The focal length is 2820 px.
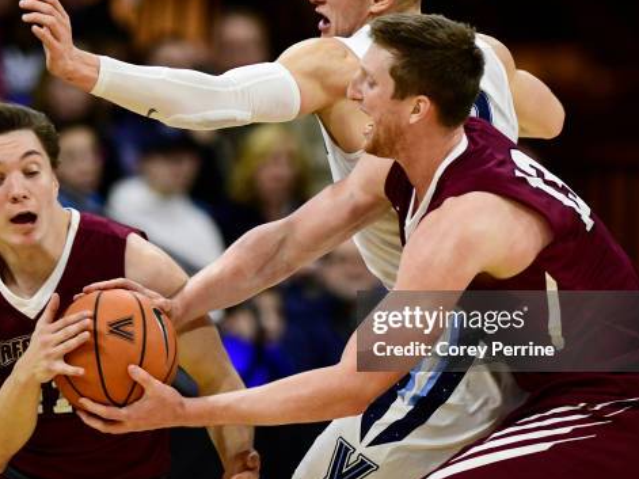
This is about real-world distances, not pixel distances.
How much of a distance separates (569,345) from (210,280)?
4.47 feet

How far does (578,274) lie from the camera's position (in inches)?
294

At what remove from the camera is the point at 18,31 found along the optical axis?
1605 cm

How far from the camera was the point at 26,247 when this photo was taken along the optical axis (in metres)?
8.43

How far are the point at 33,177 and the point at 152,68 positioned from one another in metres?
0.55

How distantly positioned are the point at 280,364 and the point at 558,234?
18.5ft

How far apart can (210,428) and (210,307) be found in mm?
635

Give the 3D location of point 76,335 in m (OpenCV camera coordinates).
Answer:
(-0.66, 0.26, 7.66)

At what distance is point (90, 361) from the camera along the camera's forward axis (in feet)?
24.9

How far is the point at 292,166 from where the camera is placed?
14891 mm

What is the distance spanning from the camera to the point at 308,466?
8.72 m

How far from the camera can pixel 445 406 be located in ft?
27.9

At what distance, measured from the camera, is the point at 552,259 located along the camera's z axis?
7.40m

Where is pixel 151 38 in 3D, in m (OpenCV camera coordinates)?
(-1.13, -1.35, 18.88)

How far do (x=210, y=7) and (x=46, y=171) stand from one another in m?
10.8

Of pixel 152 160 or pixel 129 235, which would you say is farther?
pixel 152 160

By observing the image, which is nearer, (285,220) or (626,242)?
(285,220)

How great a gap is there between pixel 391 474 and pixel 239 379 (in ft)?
2.30

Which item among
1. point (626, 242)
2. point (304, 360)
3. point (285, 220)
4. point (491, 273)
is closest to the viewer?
point (491, 273)

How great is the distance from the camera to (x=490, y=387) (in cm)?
841

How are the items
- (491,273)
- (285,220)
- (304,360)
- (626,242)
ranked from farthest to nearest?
(626,242), (304,360), (285,220), (491,273)

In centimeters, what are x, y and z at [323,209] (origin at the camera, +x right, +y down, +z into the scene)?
(1, -9, 865)
